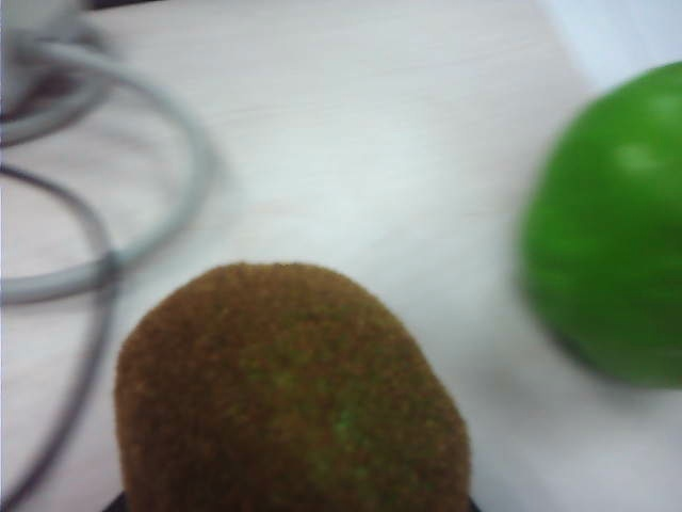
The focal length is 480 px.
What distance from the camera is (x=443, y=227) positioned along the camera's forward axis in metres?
0.169

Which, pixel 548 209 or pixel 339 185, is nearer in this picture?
pixel 548 209

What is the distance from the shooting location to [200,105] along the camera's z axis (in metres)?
0.198

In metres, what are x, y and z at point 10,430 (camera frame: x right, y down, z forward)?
(-0.082, 0.042, 0.116)

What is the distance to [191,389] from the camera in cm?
7.0

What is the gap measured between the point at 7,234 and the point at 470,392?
147mm

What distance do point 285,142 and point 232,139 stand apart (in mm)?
20

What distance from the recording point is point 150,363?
0.076 m

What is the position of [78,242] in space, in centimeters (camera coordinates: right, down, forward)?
(-8.4, -0.5, 15.1)

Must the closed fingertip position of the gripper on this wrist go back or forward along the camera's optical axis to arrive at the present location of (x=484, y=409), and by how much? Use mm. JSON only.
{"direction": "forward", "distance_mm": 37}

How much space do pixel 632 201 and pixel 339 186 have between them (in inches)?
3.97

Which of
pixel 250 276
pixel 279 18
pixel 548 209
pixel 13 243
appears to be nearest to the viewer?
pixel 250 276

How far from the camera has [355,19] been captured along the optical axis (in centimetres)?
25.1

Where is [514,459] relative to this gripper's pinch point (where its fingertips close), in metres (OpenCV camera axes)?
(0.051, 0.014, 0.030)

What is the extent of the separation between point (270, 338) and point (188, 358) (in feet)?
0.042

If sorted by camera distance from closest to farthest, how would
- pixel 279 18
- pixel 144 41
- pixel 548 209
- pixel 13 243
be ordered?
pixel 548 209
pixel 13 243
pixel 144 41
pixel 279 18

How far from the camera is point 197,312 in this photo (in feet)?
0.262

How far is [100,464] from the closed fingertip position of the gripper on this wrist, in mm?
54

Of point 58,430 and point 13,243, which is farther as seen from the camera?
point 13,243

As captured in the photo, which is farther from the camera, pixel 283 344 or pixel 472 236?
pixel 472 236

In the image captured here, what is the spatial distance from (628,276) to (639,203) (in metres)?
0.015

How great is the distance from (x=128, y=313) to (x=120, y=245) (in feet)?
0.082

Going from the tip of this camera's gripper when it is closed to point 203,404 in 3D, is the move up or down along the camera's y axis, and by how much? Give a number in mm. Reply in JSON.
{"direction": "up", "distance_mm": 17}

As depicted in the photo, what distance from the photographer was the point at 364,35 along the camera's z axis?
243 mm

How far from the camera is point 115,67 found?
0.164 m

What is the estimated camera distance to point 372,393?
0.069 meters

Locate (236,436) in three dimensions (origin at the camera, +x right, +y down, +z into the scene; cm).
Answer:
(-1.5, 2.4, 6.4)
